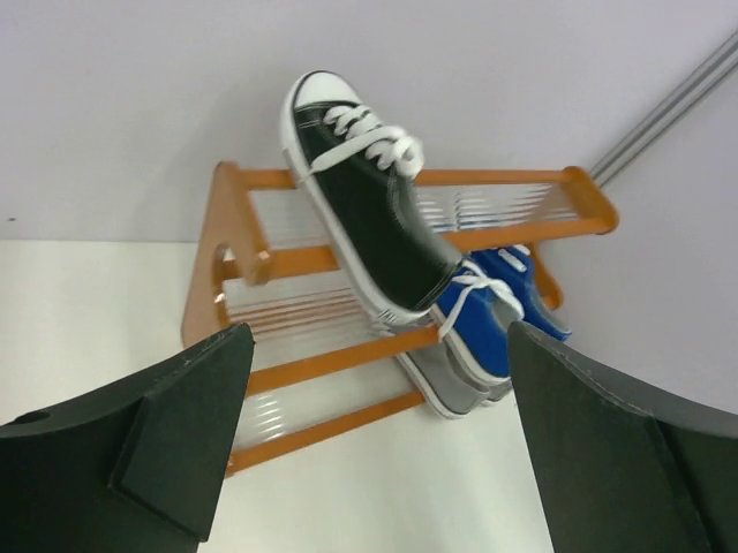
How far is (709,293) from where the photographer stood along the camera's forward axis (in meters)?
0.67

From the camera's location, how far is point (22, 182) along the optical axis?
1.591ft

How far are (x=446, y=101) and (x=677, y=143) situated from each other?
1.336 feet

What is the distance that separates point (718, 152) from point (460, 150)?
381 millimetres

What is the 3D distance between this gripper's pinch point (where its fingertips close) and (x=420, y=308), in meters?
0.17

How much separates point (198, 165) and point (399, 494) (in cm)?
47.9

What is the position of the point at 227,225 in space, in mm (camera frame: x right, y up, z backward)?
(-118, 42, -359)

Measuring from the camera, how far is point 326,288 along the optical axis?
0.69 m

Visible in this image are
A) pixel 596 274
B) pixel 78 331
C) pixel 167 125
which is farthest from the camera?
pixel 596 274

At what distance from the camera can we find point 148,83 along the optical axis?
1.425ft

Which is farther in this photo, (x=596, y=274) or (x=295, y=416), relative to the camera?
(x=596, y=274)

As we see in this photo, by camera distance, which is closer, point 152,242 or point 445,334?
point 445,334

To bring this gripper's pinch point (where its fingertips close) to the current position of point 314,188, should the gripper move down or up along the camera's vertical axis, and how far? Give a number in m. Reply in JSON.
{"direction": "up", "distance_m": 0.091}

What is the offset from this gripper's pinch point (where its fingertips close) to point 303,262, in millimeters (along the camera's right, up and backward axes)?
(-55, 31, -196)

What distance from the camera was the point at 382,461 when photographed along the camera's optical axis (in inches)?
23.08

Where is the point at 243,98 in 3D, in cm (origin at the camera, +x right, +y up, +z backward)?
(-14.0, 19.2, -48.0)

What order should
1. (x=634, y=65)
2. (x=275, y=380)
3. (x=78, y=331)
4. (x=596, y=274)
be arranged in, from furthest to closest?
1. (x=596, y=274)
2. (x=634, y=65)
3. (x=78, y=331)
4. (x=275, y=380)

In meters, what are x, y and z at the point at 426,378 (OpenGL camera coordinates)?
(0.071, -0.141, -0.628)

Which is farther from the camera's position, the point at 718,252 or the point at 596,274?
the point at 596,274

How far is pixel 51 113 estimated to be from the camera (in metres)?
0.43

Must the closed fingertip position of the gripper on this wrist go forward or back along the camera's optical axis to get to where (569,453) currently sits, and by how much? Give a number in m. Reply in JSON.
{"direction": "back", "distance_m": 0.049}

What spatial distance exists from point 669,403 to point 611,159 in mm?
817

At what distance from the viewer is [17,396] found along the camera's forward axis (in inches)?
18.15

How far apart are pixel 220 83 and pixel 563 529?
0.48 m

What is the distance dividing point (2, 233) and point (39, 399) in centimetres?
21.5

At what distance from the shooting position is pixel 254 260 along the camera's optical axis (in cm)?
32.1

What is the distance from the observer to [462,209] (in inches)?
25.11
